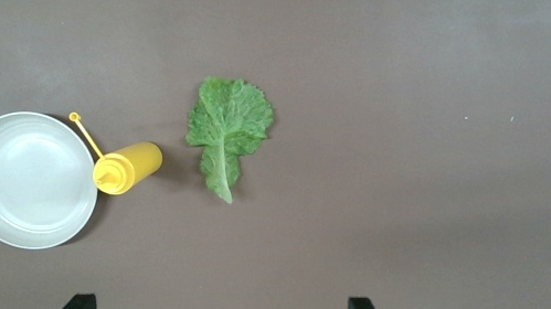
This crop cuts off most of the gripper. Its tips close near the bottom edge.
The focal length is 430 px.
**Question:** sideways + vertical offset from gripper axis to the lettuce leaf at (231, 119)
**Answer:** Left 1.7 cm / up 5.4 cm

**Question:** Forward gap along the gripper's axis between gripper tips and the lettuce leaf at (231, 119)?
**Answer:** About 43.6 cm

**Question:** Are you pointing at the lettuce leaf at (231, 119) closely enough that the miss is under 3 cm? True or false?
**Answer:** False

